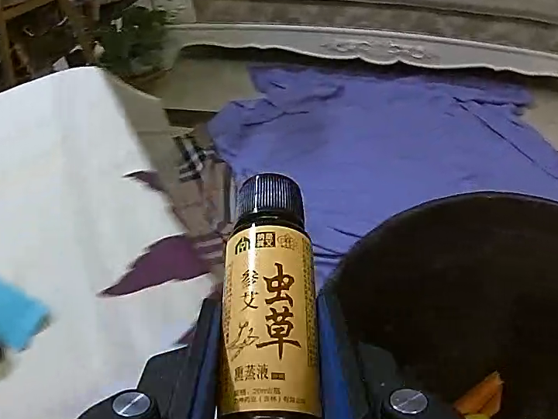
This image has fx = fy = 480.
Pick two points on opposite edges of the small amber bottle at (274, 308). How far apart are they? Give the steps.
Physical size ≈ 2.2 cm
Edge pixels: (222, 308), (315, 308)
Size in the image = 315 - 222 = 93 px
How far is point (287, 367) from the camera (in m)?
0.097
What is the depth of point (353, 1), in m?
1.436
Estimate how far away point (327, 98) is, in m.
1.495
